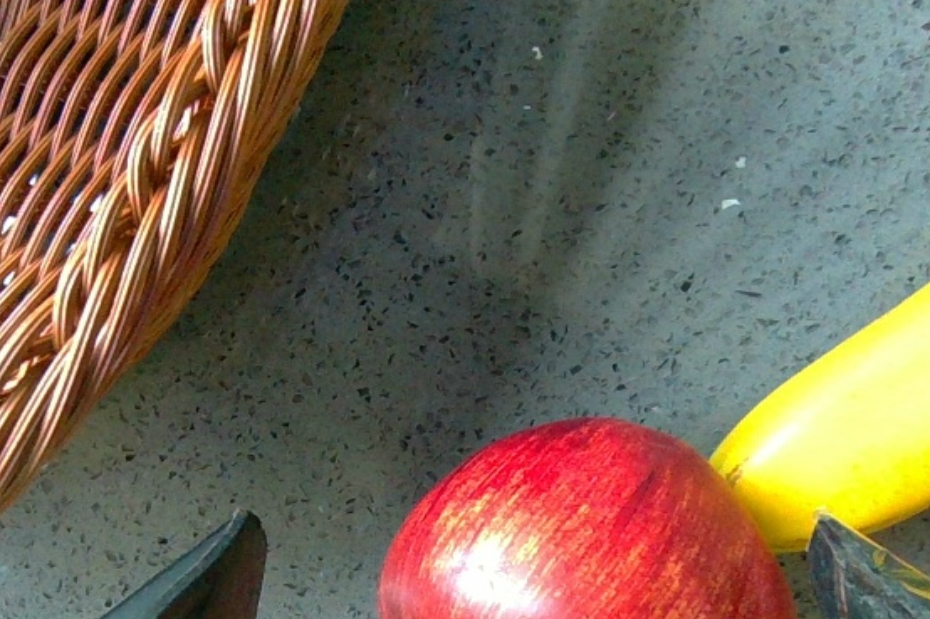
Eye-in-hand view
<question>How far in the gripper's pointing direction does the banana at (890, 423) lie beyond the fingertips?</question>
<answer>3.4 centimetres or so.</answer>
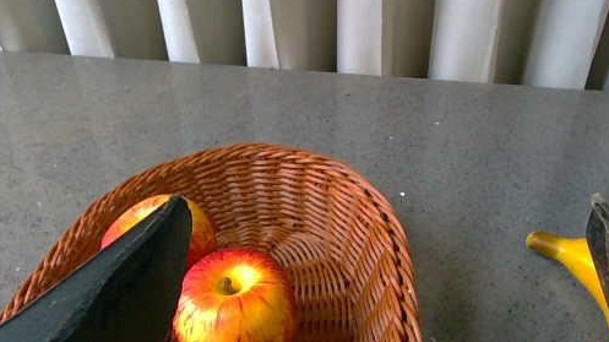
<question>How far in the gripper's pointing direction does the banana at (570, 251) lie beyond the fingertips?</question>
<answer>19.7 centimetres or so.</answer>
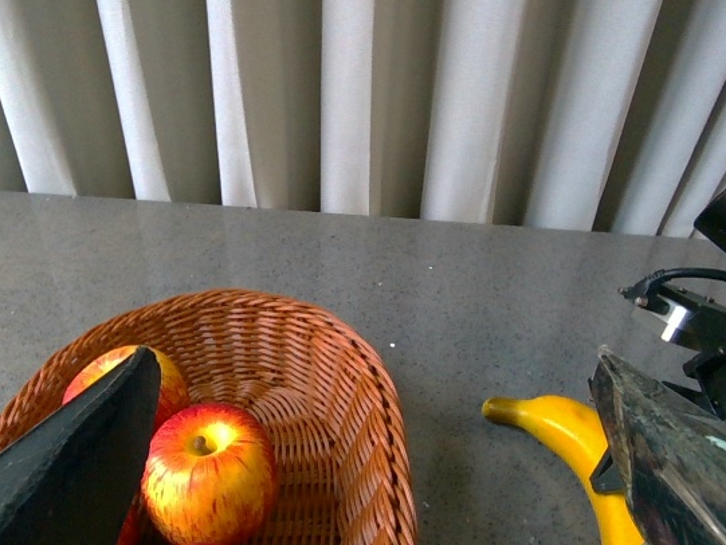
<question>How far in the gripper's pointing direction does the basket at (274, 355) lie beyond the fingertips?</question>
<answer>23.7 centimetres or so.</answer>
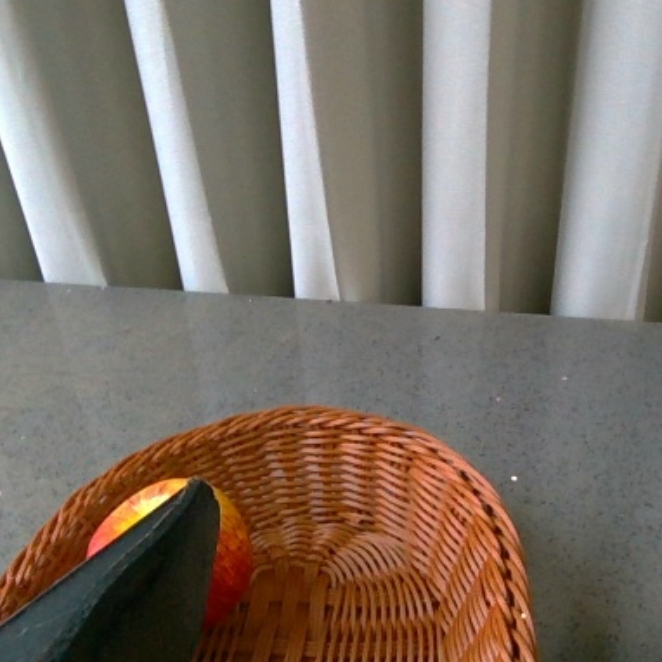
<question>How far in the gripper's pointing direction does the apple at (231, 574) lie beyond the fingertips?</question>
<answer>15.1 centimetres or so.</answer>
